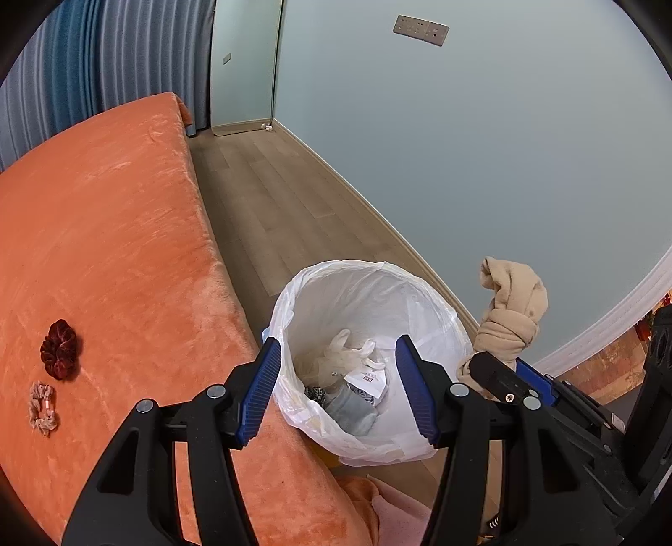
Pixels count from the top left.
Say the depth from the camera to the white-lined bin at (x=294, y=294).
28.9 centimeters
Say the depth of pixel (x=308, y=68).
117.7 centimeters
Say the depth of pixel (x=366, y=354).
45.7 centimeters
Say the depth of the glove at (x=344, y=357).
45.1 centimeters
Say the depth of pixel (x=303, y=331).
39.6 centimeters
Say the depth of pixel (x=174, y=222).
36.4 centimeters
